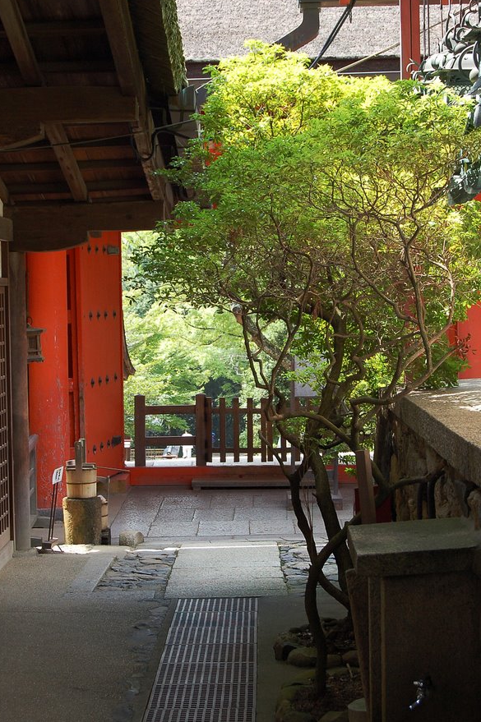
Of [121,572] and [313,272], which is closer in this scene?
[313,272]

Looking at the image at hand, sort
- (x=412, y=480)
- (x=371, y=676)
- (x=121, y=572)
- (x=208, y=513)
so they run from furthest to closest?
(x=208, y=513)
(x=121, y=572)
(x=412, y=480)
(x=371, y=676)

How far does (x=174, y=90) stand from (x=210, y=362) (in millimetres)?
16645

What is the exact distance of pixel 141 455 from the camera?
1341 cm

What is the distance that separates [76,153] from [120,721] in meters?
4.90

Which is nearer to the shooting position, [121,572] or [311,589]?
[311,589]

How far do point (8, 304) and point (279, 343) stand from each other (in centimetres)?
946

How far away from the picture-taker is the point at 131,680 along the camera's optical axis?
17.2ft

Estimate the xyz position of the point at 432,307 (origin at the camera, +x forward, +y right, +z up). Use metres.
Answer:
(6.30, 1.28, 0.36)

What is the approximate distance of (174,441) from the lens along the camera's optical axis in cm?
1347

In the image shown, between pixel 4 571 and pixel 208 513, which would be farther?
pixel 208 513

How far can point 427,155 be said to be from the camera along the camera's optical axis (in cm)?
476

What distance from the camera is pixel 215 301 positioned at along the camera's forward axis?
5.82m

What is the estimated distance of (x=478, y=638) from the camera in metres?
3.45

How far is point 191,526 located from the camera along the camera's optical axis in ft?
35.3

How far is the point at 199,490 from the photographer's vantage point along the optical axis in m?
12.9

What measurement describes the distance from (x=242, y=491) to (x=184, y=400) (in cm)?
1210

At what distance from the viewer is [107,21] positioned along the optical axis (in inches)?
230

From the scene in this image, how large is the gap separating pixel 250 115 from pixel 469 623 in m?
3.78

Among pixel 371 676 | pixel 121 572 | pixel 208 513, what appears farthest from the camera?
pixel 208 513

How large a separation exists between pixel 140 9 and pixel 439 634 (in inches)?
182

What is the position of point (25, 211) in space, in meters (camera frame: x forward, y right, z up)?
(8.43, -1.93, 1.35)

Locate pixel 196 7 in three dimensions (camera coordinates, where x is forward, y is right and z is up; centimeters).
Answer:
(1322, -63, 500)
